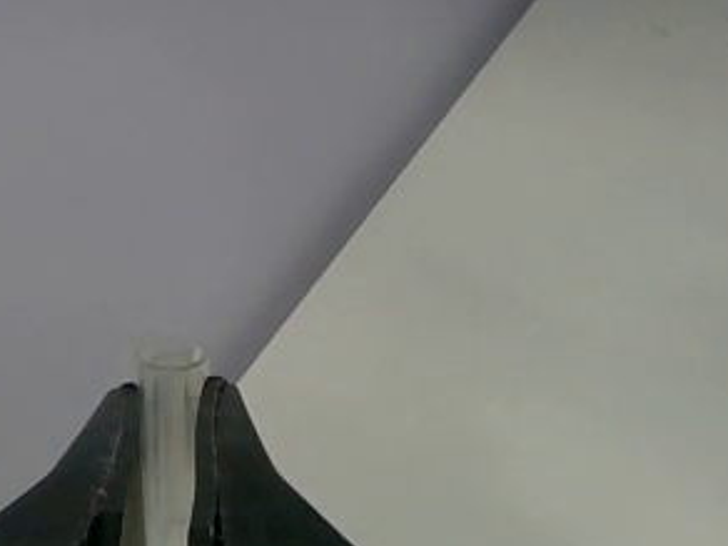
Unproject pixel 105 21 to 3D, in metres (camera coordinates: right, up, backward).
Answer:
(-0.158, 0.155, -0.590)

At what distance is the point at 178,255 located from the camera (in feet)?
2.143

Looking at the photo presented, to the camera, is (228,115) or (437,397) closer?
(437,397)

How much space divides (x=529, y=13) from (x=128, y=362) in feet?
1.226

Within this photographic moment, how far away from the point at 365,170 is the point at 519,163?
125 millimetres

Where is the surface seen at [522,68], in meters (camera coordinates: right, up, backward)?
(0.104, 0.138, -0.689)

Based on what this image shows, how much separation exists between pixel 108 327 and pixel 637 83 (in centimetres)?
36.0

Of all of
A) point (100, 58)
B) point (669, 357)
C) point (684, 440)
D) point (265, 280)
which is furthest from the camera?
point (265, 280)

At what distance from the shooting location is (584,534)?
0.446m

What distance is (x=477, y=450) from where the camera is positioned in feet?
1.679

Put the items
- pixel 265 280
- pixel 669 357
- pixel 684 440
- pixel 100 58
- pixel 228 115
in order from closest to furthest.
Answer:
1. pixel 684 440
2. pixel 669 357
3. pixel 100 58
4. pixel 228 115
5. pixel 265 280

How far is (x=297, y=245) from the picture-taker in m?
0.698

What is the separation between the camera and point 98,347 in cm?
63.9

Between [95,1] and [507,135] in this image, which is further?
[507,135]

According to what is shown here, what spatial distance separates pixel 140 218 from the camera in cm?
63.3

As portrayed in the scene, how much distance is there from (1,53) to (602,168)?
0.354m

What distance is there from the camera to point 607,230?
54.9 centimetres

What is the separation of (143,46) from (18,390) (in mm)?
236

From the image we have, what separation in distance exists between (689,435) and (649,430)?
1.9cm

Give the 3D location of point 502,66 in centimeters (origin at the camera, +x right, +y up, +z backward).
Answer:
(9.3, 14.4, -70.7)

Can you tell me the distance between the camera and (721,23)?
0.589 meters

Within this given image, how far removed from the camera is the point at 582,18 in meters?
0.680

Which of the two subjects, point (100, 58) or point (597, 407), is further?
point (100, 58)
